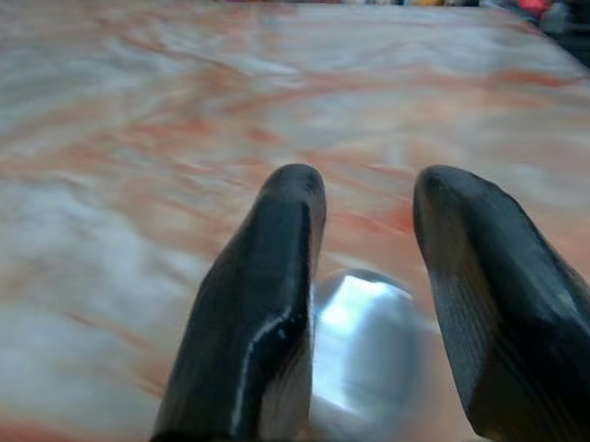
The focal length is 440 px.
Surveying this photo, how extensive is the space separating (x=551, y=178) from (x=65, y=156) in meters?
0.281

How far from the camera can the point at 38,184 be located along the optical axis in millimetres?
237

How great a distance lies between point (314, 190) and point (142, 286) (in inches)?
4.33

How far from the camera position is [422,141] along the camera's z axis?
0.916ft

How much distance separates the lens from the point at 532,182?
0.770ft

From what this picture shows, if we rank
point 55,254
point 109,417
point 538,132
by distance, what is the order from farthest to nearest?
point 538,132
point 55,254
point 109,417

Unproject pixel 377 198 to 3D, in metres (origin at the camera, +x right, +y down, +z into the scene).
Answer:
(0.041, -0.012, 0.221)

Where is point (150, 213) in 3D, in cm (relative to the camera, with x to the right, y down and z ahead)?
(-6.9, -0.4, 21.3)

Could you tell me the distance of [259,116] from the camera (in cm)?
31.9

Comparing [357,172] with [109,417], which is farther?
[357,172]

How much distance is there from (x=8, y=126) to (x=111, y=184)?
13.1cm

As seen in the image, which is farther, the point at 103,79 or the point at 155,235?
the point at 103,79

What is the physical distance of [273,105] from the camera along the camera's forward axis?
338 mm

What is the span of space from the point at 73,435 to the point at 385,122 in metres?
0.256

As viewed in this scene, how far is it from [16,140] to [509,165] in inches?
12.07

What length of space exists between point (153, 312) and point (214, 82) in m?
0.273

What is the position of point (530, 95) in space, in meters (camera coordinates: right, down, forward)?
(0.195, -0.104, 0.356)

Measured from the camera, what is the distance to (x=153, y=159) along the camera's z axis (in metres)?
0.261

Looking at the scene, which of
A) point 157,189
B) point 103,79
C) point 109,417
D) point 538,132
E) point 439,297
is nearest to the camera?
point 439,297

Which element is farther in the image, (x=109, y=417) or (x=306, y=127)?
(x=306, y=127)

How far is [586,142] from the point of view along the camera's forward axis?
0.919 ft

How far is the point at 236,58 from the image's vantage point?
17.82 inches

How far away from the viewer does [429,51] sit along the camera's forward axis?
476mm
